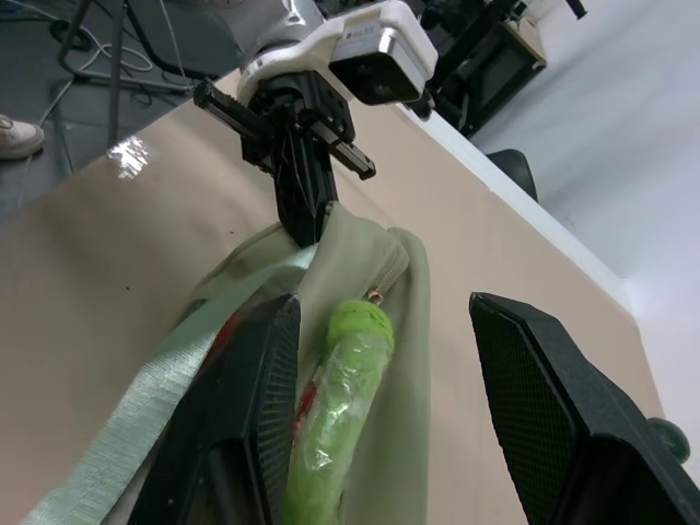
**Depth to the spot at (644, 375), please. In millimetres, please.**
670 millimetres

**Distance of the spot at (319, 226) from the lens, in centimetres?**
22.0 centimetres

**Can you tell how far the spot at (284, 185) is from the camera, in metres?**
0.230 metres

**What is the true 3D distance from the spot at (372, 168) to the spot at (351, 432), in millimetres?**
201 millimetres

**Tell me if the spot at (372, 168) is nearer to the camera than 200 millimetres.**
No

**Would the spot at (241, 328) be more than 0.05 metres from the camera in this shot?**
Yes

